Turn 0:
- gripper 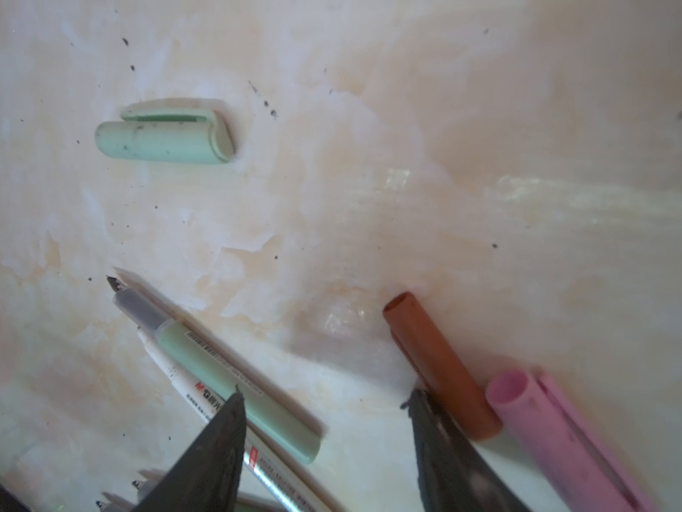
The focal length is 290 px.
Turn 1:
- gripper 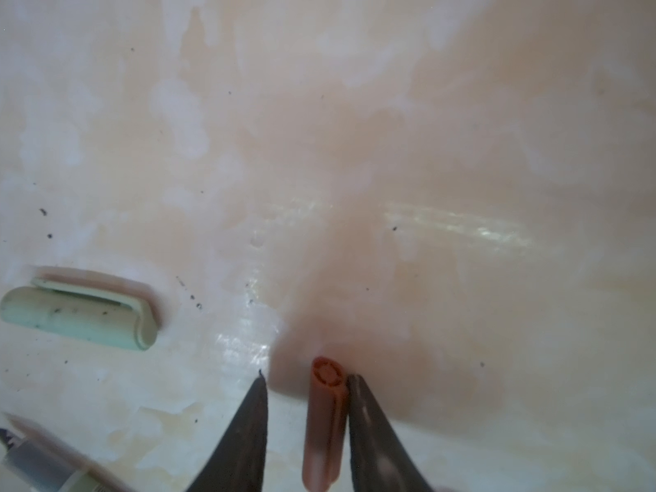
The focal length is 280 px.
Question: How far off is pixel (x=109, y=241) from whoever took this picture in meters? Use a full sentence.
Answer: The z-distance from the camera to pixel (x=109, y=241) is 0.097 m.

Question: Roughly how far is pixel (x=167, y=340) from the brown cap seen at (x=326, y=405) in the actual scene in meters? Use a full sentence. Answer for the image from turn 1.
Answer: The actual distance between pixel (x=167, y=340) and the brown cap seen at (x=326, y=405) is close to 0.064 m.

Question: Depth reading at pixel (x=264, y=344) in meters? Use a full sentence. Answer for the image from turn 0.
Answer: The distance from the camera to pixel (x=264, y=344) comes out to 0.117 m.

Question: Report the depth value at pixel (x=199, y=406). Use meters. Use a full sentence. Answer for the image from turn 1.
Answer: The z-distance from the camera to pixel (x=199, y=406) is 0.108 m.

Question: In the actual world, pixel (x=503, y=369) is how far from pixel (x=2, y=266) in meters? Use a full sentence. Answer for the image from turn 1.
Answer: The distance from pixel (x=503, y=369) to pixel (x=2, y=266) is 0.192 m.

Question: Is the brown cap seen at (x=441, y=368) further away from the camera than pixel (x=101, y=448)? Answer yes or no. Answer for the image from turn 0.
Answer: No

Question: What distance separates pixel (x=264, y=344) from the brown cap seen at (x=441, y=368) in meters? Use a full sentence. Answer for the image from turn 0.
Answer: The distance from pixel (x=264, y=344) to the brown cap seen at (x=441, y=368) is 0.068 m.

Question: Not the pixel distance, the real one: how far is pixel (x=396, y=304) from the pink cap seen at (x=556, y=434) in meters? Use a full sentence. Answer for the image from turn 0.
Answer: Pixel (x=396, y=304) and the pink cap seen at (x=556, y=434) sit about 0.052 m from each other.

